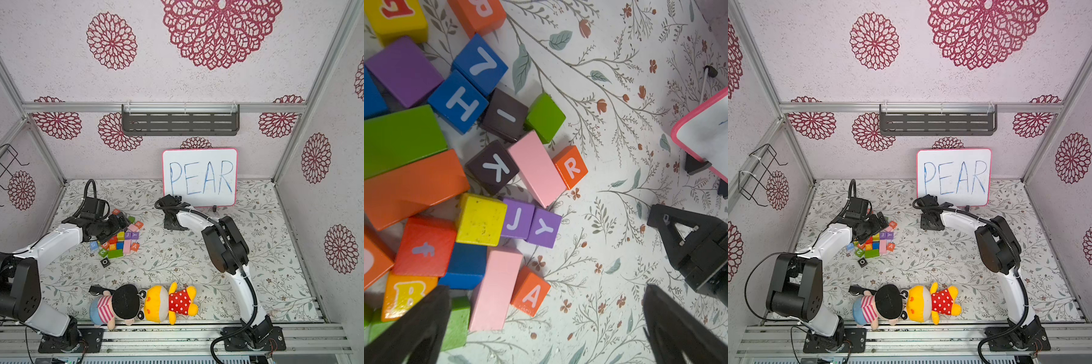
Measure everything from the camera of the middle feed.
Q1. Looking at the wrist feed, should the fingers be moved up or down to point at the pink block at x=536, y=170?
A: up B: down
A1. A

Q2. Where does the pink block at x=536, y=170 sit, left or right, with respect to the gripper?
A: right B: left
A2. B

Q3. How far into the scene is the pink block at x=536, y=170, counting from the camera?
A: 35cm B: 25cm C: 49cm D: 18cm
A3. D

